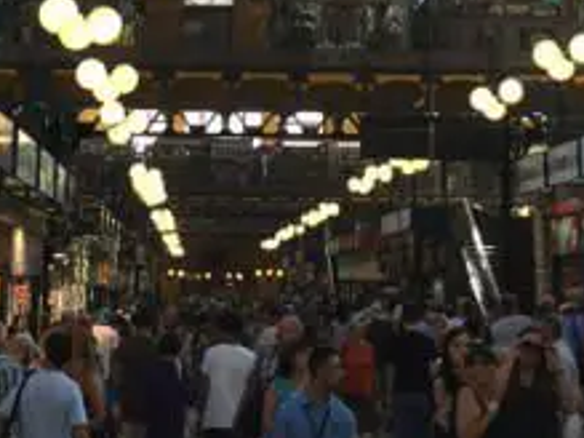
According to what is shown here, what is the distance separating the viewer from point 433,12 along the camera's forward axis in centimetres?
1632

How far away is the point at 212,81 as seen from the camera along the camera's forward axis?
57.2ft

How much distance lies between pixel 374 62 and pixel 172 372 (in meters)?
9.34

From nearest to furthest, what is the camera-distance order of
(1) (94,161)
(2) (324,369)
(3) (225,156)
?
(2) (324,369), (1) (94,161), (3) (225,156)

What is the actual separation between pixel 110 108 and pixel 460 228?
10485 millimetres

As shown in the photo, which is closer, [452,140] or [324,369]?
[324,369]

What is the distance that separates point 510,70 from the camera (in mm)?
15886

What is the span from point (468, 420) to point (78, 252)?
2270cm

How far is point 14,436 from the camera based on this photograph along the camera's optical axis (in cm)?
601

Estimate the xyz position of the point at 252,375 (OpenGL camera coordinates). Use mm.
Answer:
(-332, -1316, -8100)

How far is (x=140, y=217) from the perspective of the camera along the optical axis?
41.6m

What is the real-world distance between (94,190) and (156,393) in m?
21.8

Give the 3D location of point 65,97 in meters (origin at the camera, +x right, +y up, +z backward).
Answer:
(-3.96, 2.12, -17.12)

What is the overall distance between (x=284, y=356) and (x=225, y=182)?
78.0 ft

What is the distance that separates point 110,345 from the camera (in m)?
11.9

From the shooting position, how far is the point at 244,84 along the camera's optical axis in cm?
1732

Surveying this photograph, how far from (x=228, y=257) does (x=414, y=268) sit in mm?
41393

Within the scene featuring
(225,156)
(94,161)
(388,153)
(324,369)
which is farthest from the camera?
(225,156)

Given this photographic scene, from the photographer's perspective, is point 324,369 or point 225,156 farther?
point 225,156

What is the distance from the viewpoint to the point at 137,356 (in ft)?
27.4

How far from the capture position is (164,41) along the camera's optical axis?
16194 millimetres

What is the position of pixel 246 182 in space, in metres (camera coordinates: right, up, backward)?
(-1.40, 1.12, -30.30)

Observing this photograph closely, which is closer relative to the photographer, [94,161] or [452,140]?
[452,140]
